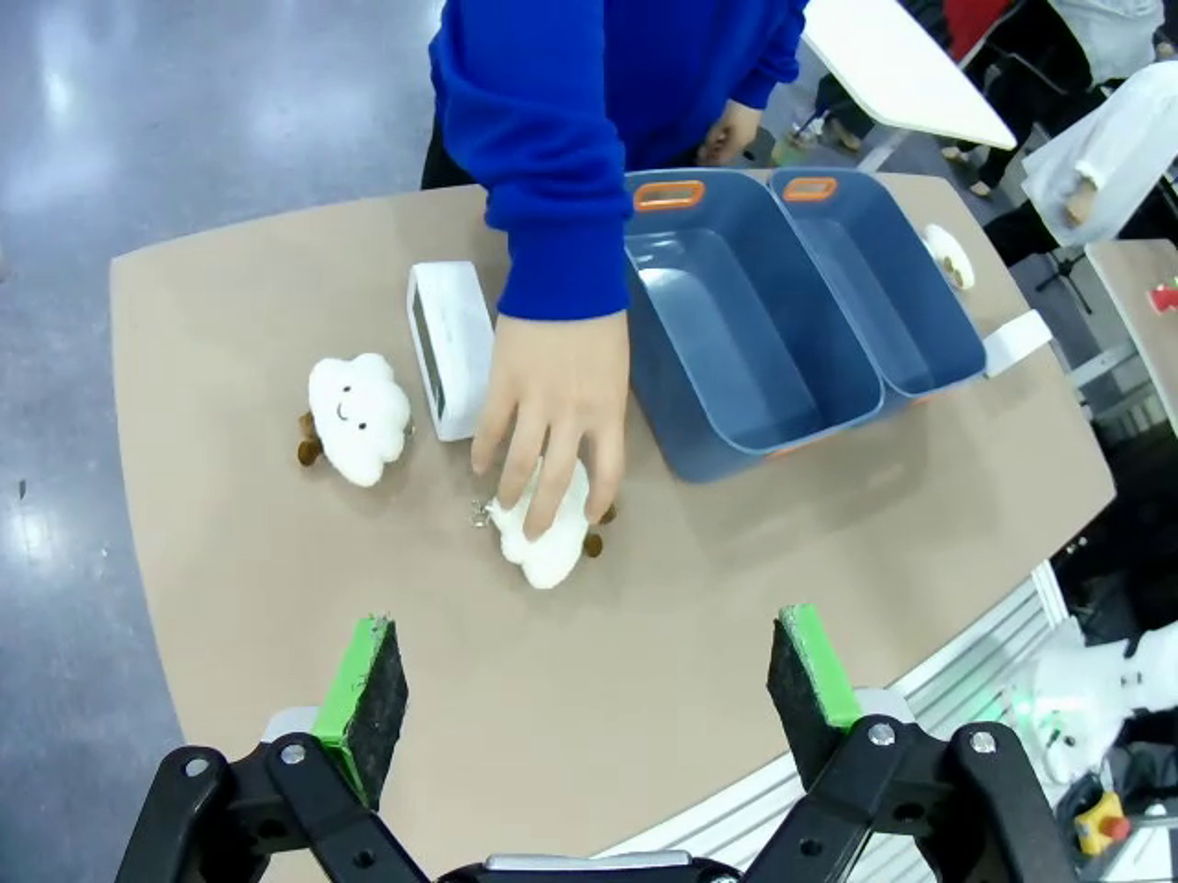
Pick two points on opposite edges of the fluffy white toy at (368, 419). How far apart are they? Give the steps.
Actual size ≈ 7.2 cm
Edges: (312, 427), (409, 414)
Apparent size = √((409 − 312)² + (427 − 414)²) = 98 px
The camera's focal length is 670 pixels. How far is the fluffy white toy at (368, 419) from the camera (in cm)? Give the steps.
Distance = focal length × actual size / apparent size = 670 × 7.2 / 98 = 49.2 cm
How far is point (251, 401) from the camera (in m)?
0.48
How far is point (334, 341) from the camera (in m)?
0.52
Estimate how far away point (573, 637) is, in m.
0.49
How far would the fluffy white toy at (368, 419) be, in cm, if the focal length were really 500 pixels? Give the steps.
Distance = focal length × actual size / apparent size = 500 × 7.2 / 98 = 36.7 cm
